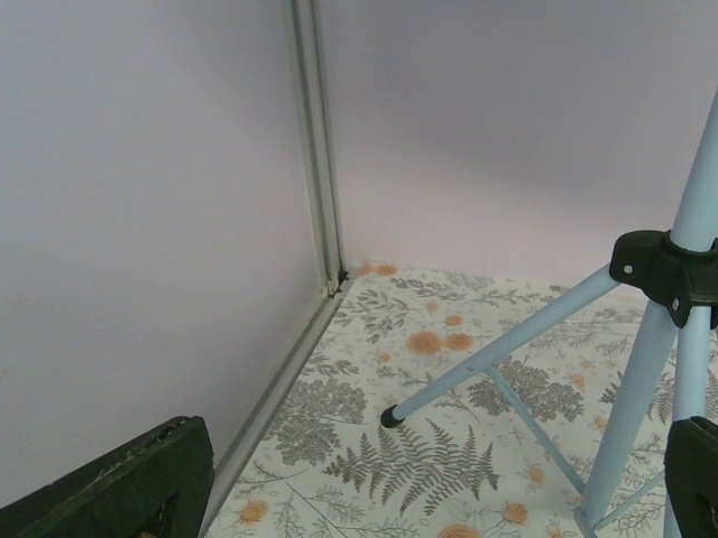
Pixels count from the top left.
How distant is the tripod at (678, 262) from the gripper fingertips in centimeters? Write numbers in words.
eighteen centimetres
